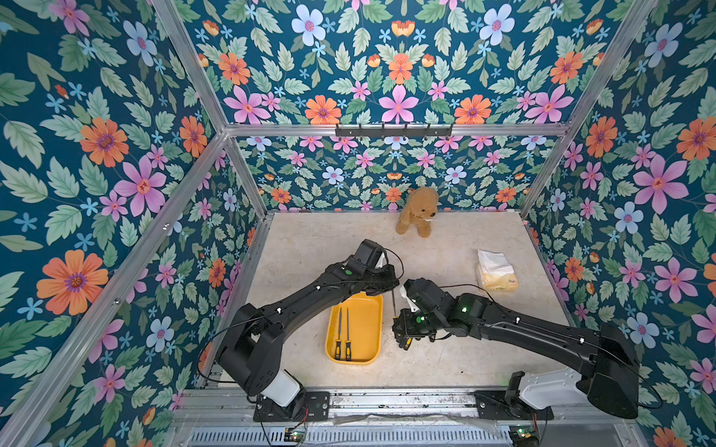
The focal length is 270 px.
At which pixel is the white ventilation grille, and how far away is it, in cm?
(198, 437), 71.4 cm
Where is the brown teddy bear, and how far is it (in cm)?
(420, 209), 101.8 cm
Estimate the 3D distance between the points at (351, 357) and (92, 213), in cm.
70.2
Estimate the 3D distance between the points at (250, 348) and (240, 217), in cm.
77.0
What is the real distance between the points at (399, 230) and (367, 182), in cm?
24.1
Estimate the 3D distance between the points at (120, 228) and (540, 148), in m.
1.295
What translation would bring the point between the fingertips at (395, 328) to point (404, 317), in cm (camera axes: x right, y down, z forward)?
1.9, -5.7, -9.0
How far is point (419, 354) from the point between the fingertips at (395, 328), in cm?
16.1
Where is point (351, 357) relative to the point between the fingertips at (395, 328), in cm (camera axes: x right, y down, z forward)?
-12.8, 11.2, 7.0
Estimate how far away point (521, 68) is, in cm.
81.6
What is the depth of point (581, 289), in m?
0.927
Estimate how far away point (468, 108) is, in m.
0.910
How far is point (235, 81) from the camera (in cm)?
84.1
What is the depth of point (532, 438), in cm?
72.3
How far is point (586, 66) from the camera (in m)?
0.813
